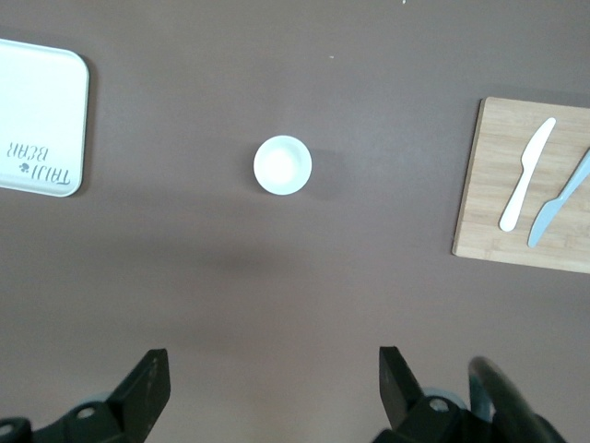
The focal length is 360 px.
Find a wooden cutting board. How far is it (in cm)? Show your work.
Pixel: (507, 122)
Edge pixels: (520, 263), (539, 103)
Span in pixels = √((539 - 520)² + (263 - 103)²) = 161 px
Physical span ≈ 23.8 cm
Depth = focal length · physical span / span in pixels = 360 · 23.8 / 161 = 53.2 cm
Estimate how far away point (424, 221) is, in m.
0.555
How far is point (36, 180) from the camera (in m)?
0.564
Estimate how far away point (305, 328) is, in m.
0.588
